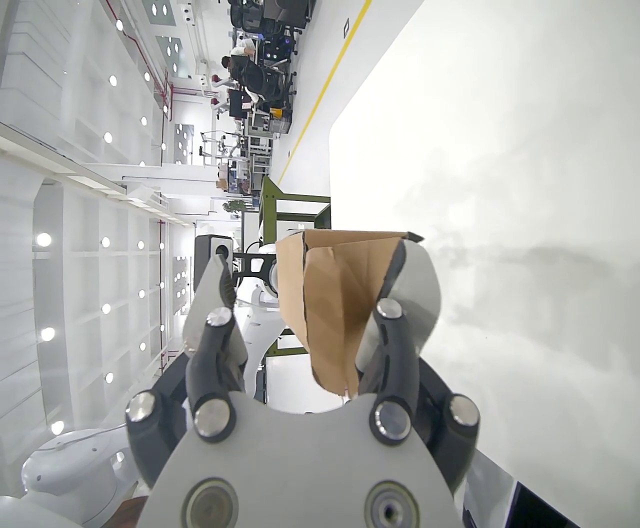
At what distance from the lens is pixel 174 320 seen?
6.215 m

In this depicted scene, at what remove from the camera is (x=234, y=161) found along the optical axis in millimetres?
4959

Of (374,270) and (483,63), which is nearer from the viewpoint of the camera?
(374,270)

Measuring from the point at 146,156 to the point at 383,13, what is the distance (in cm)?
614.4

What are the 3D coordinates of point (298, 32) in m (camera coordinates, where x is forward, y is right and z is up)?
(2.871, -0.223, 2.899)

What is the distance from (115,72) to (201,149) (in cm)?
207.1

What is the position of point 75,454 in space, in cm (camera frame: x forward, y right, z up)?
(29.8, -34.5, -28.4)

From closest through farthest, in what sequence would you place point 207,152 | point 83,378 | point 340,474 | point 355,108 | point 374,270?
point 340,474
point 374,270
point 355,108
point 83,378
point 207,152

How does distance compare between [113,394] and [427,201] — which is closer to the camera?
[427,201]

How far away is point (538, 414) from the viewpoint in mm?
201

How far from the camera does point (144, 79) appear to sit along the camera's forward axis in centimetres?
512.3

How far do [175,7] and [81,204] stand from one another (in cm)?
457.4

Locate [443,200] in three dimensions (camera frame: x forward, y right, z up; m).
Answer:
(0.308, 0.169, 0.075)

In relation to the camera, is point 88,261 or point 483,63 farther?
point 88,261

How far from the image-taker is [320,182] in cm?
239.3

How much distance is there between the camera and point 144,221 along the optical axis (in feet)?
19.192

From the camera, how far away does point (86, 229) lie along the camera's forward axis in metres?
4.092

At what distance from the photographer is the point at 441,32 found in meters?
0.286

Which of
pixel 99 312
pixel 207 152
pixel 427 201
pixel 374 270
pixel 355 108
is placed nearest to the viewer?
pixel 374 270

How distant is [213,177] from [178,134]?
2.060 metres

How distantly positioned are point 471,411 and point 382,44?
1874 millimetres

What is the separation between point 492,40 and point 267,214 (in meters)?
0.832

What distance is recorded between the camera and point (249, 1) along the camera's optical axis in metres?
2.406
